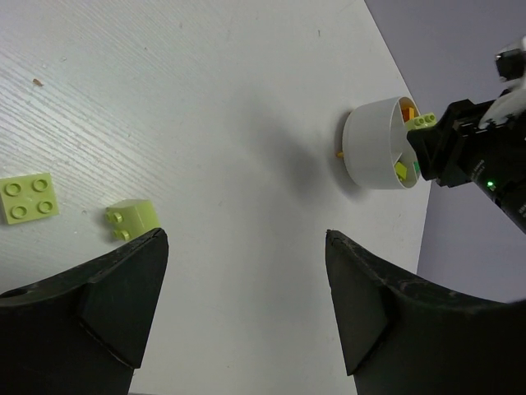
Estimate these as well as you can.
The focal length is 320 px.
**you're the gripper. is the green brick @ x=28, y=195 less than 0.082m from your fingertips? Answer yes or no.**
No.

